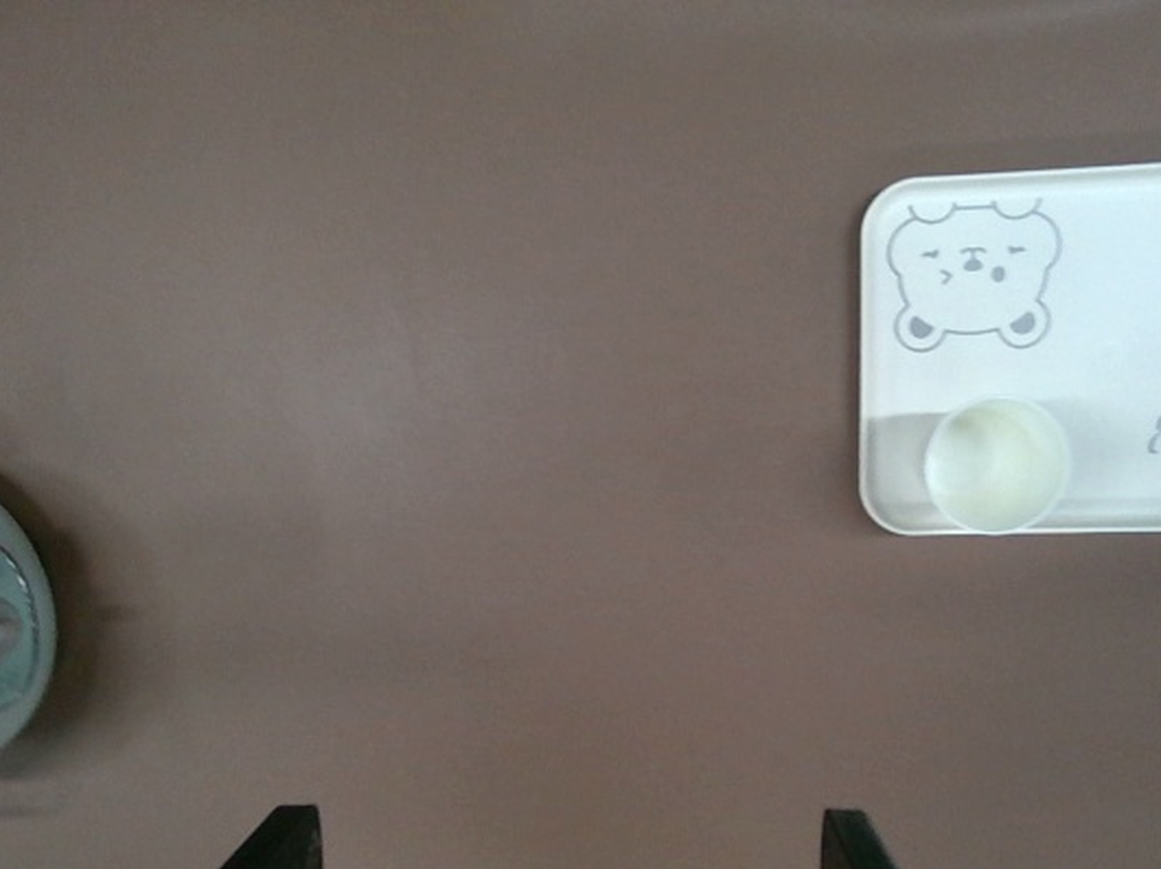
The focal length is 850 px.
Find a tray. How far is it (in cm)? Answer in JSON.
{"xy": [1091, 338], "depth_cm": 52.4}
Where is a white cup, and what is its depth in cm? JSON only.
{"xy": [999, 454], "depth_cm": 54.1}
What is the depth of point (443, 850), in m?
0.637
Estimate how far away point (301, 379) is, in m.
0.597
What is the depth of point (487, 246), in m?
0.566
